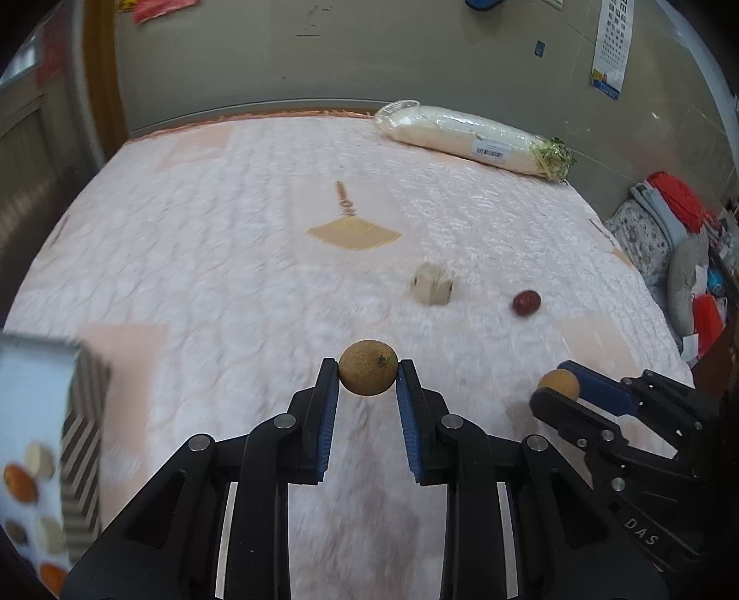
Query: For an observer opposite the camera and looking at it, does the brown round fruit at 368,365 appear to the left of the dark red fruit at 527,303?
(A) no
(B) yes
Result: A
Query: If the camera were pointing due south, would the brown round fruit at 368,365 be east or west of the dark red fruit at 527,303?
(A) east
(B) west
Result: A
